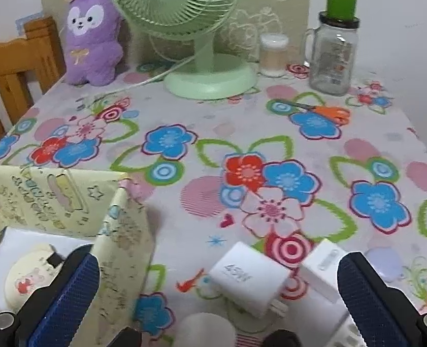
the point at (235, 331) depth (centimeters) = 23
3D distance between the white box located at (324, 270) and the point at (338, 16) (centimeters) = 40
the white charger located at (245, 281)–the white oval case located at (203, 345) distance (centimeters) = 6
